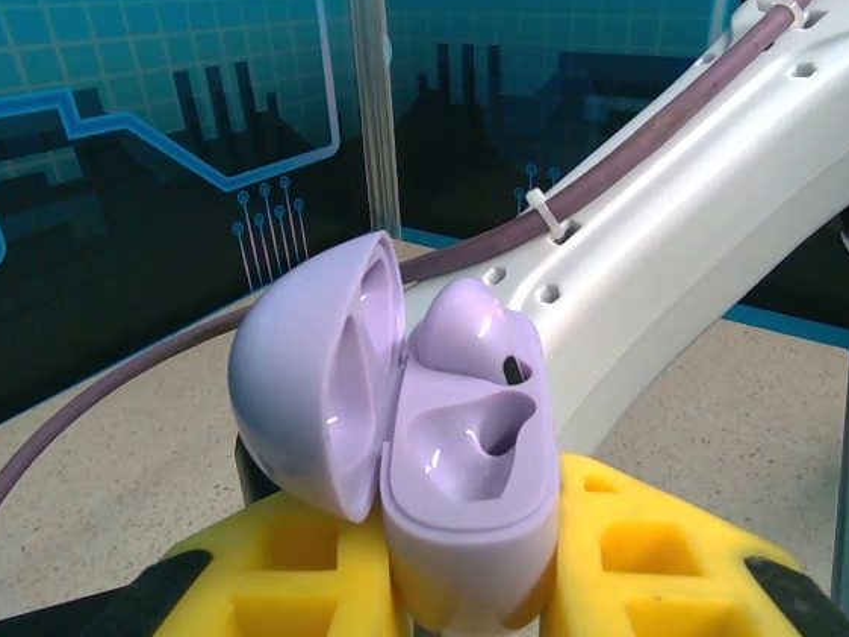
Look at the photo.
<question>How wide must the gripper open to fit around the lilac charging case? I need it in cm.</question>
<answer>4.3cm</answer>
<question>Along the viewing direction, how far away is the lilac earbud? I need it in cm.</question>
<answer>7.8cm</answer>
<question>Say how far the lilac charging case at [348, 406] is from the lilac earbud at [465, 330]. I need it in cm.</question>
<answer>1.9cm</answer>
